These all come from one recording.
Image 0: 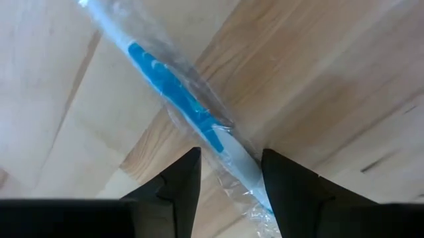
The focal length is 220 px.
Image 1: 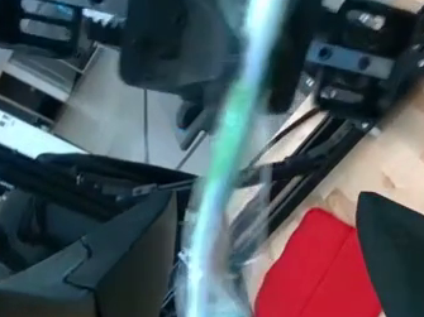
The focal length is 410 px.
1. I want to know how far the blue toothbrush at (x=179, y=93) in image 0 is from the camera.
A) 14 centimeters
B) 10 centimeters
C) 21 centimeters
B)
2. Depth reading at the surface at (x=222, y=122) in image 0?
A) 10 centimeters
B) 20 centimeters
A)
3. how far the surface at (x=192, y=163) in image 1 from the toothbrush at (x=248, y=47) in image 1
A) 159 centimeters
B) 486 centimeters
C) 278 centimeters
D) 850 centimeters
C)
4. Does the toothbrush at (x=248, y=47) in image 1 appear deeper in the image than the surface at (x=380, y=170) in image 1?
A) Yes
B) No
B)
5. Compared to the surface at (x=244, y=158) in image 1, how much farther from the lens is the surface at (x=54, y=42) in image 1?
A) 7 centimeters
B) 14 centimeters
A)
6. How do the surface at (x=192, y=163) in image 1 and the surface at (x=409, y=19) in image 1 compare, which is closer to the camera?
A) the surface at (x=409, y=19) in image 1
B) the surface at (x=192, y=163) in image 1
A)
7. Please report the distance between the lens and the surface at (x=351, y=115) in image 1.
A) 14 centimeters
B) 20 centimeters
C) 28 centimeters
B)
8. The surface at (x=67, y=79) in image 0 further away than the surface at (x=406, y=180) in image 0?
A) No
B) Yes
B)
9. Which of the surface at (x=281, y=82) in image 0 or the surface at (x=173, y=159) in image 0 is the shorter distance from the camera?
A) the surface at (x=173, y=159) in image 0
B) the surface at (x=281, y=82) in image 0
B)
